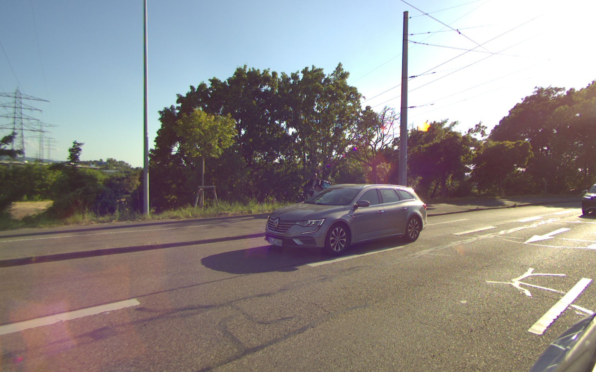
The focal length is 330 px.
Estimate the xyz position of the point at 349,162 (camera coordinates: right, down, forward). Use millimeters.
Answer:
(3846, -1681, 24734)

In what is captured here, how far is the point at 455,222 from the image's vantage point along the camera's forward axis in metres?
12.3

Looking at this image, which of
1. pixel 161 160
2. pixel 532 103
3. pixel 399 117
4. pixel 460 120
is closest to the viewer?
pixel 399 117

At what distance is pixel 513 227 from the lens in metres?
11.0

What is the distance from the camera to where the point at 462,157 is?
900 inches

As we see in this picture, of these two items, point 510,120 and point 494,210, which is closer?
point 494,210

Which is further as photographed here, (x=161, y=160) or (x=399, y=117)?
(x=161, y=160)

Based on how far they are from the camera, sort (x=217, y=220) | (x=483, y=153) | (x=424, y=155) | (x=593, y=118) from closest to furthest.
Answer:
1. (x=217, y=220)
2. (x=424, y=155)
3. (x=483, y=153)
4. (x=593, y=118)

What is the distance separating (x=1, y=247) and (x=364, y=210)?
24.0 ft

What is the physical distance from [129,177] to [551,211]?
2930 cm

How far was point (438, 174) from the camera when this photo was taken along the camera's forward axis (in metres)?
24.6

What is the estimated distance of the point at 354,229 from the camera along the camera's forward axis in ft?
23.4

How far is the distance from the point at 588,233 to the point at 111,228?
13.8 m

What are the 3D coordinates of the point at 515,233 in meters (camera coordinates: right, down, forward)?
(6.37, 1.34, 9.72)

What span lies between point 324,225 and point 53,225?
719cm

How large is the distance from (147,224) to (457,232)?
29.7 ft

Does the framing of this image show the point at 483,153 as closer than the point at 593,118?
Yes

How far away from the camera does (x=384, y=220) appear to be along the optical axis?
25.5ft

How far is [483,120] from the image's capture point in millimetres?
29608

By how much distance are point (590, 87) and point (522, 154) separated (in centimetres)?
3987

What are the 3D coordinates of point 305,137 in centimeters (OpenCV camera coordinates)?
(50, -322, 2266)

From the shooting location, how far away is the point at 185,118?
12.0 m

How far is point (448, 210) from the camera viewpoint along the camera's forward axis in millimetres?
17095
